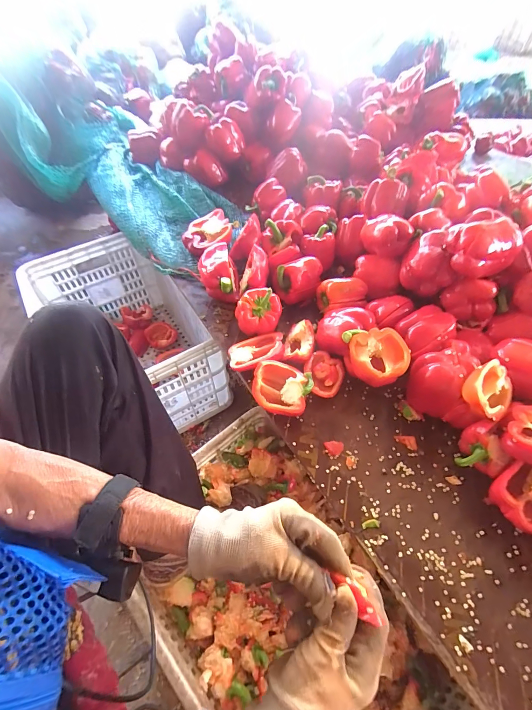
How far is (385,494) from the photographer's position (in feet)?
1.472

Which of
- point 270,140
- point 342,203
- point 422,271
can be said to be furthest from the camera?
point 270,140

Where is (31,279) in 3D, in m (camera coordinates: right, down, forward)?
(-0.615, -0.193, 0.872)

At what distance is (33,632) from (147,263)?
1001 millimetres

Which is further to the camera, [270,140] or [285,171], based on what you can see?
[270,140]

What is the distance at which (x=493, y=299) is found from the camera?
553 mm

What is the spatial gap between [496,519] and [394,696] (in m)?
0.331

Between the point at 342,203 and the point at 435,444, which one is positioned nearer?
the point at 435,444

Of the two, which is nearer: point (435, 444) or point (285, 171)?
point (435, 444)

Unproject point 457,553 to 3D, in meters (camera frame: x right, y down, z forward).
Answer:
(0.246, 0.256, 0.403)

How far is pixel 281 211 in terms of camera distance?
0.764 m

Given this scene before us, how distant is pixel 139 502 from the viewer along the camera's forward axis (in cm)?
28.6

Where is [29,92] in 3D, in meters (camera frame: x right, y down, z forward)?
(-0.695, -0.763, 1.017)

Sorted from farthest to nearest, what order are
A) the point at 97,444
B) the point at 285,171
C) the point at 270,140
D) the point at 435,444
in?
the point at 270,140 > the point at 285,171 > the point at 435,444 > the point at 97,444

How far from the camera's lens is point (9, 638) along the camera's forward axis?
18.1cm

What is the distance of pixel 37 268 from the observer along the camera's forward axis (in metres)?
0.875

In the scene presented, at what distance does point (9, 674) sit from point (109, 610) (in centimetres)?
58.7

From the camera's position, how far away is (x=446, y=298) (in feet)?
1.889

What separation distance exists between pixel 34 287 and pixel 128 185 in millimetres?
368

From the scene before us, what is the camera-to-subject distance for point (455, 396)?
461mm

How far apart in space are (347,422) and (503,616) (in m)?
0.290

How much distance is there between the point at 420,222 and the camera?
0.635 m

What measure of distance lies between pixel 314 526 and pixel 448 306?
1.535 feet
